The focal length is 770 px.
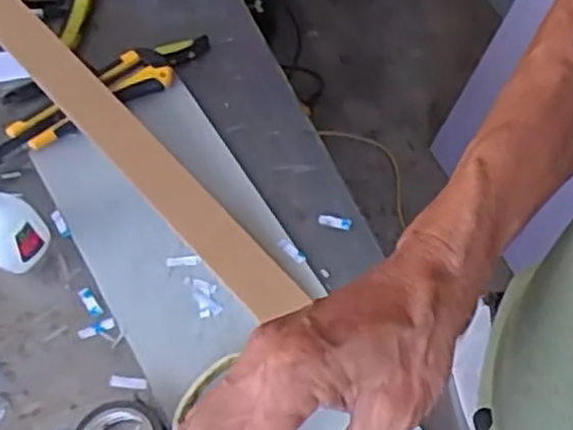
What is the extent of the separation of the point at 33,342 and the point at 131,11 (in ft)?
1.078

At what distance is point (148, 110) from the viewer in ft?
2.235

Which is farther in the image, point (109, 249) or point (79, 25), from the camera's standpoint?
point (79, 25)

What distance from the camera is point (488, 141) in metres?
0.353

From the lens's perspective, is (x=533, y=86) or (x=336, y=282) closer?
(x=533, y=86)

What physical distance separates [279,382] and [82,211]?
14.68 inches

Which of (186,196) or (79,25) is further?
(79,25)

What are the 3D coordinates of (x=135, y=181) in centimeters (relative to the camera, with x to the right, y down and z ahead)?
(-11.6, -2.7, 64.0)

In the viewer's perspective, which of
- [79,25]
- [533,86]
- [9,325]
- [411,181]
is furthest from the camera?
[411,181]

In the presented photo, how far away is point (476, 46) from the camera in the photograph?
5.660 feet

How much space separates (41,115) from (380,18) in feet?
4.161

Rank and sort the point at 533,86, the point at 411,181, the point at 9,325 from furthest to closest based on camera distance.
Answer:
the point at 411,181, the point at 9,325, the point at 533,86

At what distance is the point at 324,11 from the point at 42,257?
1.345 metres

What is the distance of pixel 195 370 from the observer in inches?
22.07

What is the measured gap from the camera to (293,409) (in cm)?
30.2

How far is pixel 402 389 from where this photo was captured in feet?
1.012

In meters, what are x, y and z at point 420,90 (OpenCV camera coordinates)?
(0.292, -0.270, 1.650)

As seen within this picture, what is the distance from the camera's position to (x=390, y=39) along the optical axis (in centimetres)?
176.6

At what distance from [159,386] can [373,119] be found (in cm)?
113.1

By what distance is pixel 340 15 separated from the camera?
5.958 ft

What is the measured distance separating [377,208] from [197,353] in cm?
96.6

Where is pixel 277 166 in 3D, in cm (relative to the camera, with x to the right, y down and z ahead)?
(-0.5, -4.0, 65.5)

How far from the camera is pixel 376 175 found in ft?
4.992
